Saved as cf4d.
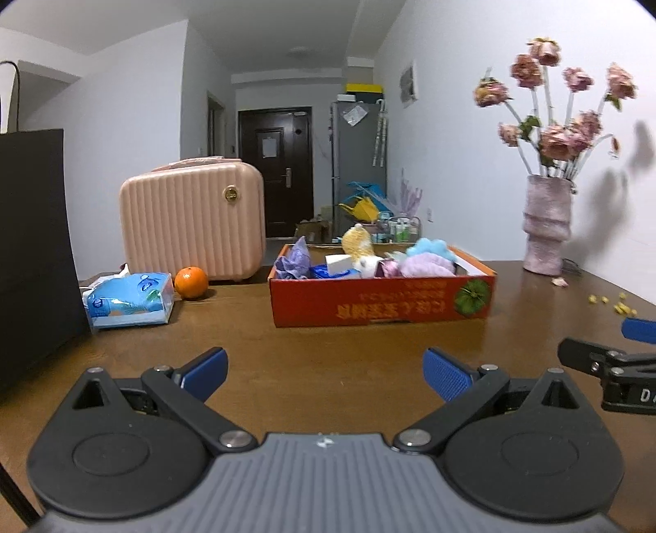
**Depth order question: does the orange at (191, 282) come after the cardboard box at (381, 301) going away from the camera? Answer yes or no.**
Yes

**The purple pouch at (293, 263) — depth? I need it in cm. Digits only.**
44.1

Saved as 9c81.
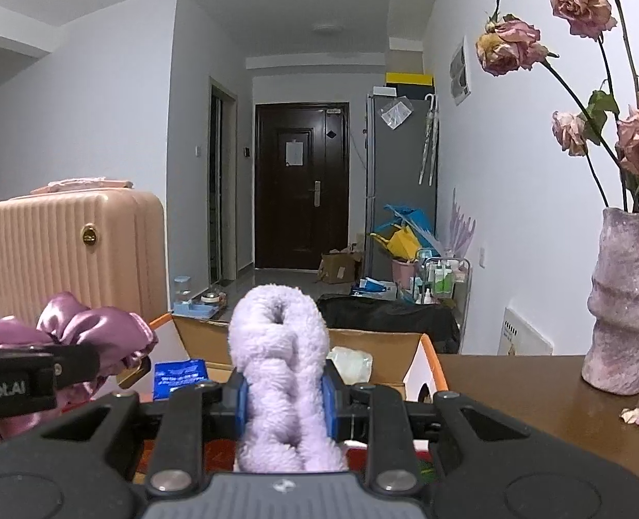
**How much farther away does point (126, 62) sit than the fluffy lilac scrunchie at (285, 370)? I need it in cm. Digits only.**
237.9

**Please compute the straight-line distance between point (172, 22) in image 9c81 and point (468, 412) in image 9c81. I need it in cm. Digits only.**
322.5

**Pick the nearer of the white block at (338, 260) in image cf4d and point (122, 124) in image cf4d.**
white block at (338, 260) in image cf4d

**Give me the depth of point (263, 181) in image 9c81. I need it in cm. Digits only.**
483.6

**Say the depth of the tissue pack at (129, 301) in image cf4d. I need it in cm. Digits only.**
39.5

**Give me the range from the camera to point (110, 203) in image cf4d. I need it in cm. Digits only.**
249.6

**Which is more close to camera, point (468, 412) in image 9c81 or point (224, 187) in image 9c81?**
point (468, 412) in image 9c81

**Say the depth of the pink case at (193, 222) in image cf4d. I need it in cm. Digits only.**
55.4

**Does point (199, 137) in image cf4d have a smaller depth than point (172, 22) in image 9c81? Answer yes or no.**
No

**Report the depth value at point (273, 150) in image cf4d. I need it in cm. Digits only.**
459.1

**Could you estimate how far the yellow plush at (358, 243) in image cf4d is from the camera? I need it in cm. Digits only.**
57.0

